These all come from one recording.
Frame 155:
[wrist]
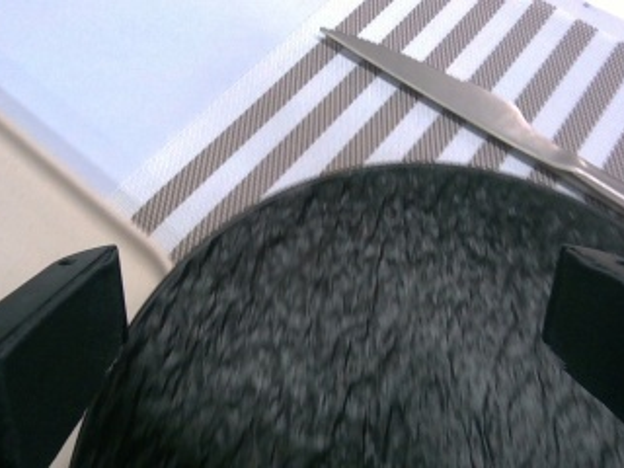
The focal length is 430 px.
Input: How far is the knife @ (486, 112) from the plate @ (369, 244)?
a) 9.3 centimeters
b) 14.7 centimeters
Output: a
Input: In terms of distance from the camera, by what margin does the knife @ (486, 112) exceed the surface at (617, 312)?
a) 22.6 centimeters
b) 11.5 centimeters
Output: b
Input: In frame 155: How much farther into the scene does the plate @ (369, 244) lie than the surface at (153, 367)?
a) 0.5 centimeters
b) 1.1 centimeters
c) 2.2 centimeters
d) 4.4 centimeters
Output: c
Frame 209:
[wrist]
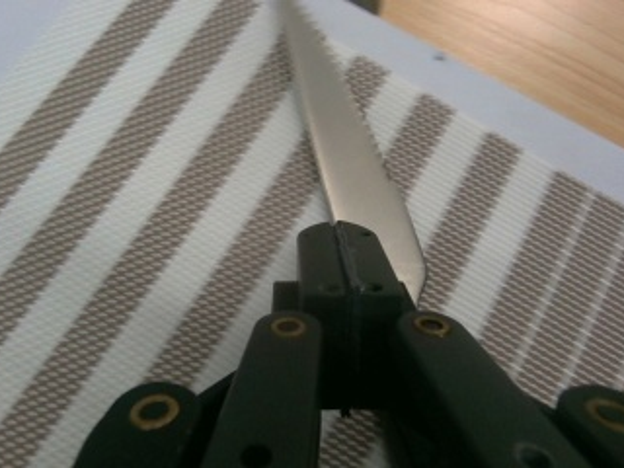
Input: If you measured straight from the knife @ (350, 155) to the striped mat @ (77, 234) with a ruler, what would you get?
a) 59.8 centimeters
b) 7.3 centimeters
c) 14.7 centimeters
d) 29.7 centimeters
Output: b
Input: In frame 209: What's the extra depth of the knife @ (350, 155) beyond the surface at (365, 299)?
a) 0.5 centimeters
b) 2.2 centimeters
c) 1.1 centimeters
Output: b
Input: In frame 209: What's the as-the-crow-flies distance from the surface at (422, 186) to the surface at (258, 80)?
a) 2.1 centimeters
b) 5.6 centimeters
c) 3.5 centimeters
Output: b
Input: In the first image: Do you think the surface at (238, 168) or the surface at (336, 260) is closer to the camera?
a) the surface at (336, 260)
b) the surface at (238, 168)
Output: a
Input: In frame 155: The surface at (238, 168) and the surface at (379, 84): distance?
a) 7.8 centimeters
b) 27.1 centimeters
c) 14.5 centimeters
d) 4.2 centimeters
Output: a
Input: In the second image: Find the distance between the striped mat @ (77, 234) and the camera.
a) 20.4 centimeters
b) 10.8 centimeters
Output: b
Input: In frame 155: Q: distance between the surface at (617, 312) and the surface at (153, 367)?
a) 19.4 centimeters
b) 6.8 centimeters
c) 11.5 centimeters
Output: c
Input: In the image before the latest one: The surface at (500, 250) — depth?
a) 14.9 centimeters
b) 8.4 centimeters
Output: a
